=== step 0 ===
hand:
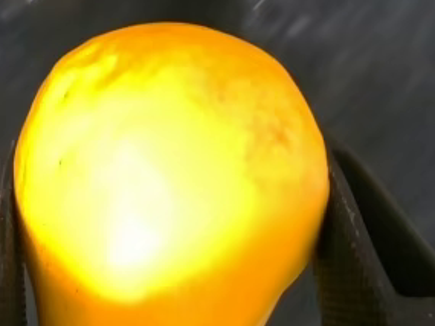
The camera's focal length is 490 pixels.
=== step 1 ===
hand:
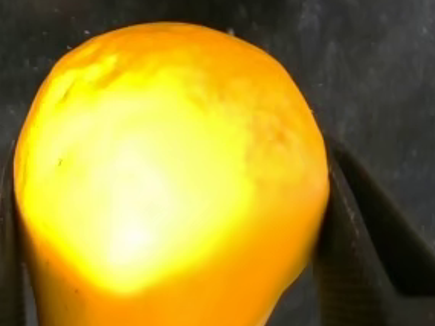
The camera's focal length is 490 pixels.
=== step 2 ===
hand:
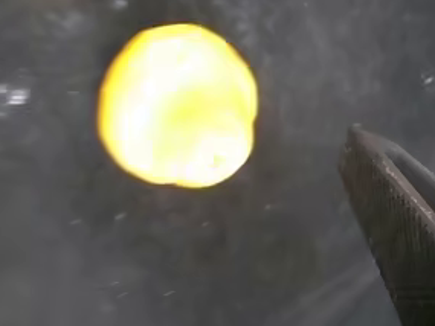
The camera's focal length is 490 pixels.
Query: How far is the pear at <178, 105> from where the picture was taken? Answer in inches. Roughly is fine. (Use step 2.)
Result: 8 inches.
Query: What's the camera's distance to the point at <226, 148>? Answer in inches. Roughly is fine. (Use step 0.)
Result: 3 inches.
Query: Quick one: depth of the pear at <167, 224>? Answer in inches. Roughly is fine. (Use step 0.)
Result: 3 inches.
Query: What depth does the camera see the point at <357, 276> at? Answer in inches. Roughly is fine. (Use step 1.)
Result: 4 inches.
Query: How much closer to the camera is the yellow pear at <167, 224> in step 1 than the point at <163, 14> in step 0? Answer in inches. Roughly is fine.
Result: 3 inches.
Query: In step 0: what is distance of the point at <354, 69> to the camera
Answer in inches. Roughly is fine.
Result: 8 inches.
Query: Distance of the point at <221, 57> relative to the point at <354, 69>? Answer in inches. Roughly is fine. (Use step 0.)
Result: 5 inches.
